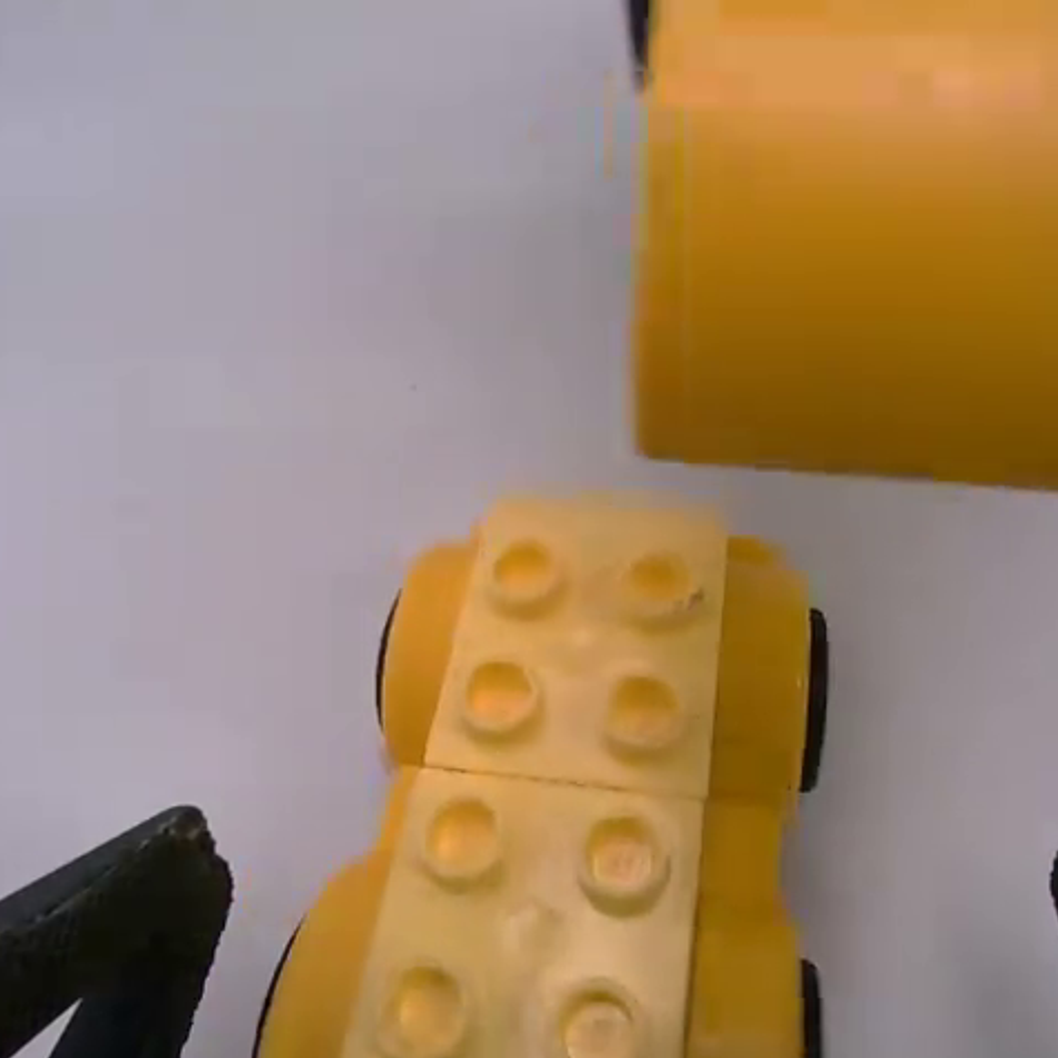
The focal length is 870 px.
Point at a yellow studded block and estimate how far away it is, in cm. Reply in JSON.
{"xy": [580, 680], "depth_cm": 10.0}
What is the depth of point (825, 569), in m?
0.155
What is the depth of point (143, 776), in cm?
13.8
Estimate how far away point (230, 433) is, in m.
0.179
